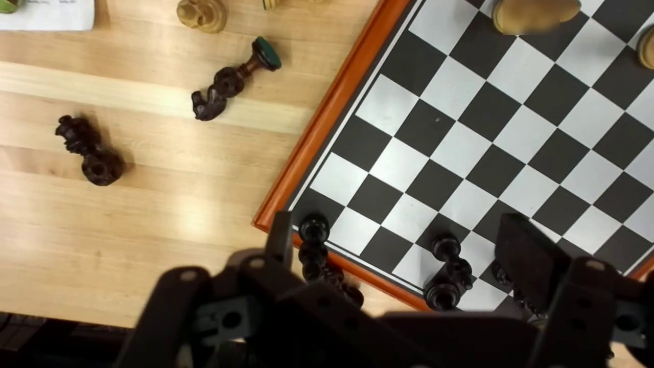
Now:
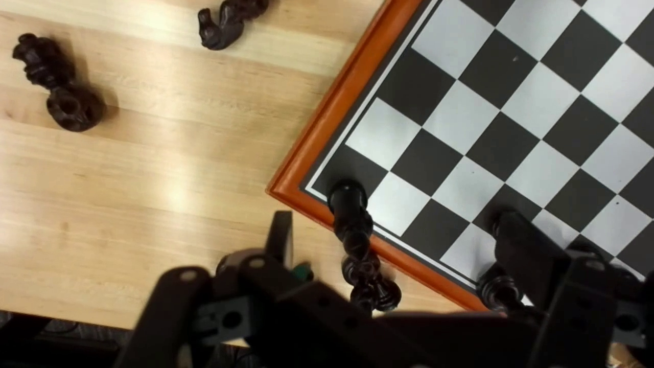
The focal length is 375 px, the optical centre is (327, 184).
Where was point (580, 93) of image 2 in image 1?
[492, 143]
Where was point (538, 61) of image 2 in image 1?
[456, 121]
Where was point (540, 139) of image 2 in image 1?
[464, 178]
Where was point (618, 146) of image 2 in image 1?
[527, 181]
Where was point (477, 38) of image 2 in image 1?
[406, 106]
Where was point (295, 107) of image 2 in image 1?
[271, 158]
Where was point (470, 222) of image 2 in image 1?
[413, 242]
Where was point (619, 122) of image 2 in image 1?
[526, 164]
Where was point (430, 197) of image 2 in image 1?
[380, 225]
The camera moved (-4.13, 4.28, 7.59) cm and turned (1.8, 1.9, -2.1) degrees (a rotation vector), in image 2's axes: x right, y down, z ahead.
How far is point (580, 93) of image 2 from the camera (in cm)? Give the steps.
Match in image 1: (492, 143)
Lens distortion: small
With the camera's turn undone = (492, 143) rotated by (-1.8, -1.9, 2.1) degrees = (478, 161)
Shift in x = 478 - 580 = -102 px
Pixels from centre = 478 - 327 = 151 px
Depth = (focal length * move right - pixels from centre * move ahead) / shift = (375 * (-4.13) - 151 * 7.59) / (-102) = (-1548.75 - 1146.09) / (-102) = -2694.84 / (-102) = 26.4 cm
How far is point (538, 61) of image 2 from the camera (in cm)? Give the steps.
Match in image 1: (456, 121)
Lens distortion: small
With the camera's turn undone = (456, 121) rotated by (-1.8, -1.9, 2.1) degrees = (444, 138)
Shift in x = 444 - 538 = -94 px
Pixels from centre = 444 - 327 = 117 px
Depth = (focal length * move right - pixels from centre * move ahead) / shift = (375 * (-4.13) - 117 * 7.59) / (-94) = (-1548.75 - 888.03) / (-94) = -2436.78 / (-94) = 25.9 cm
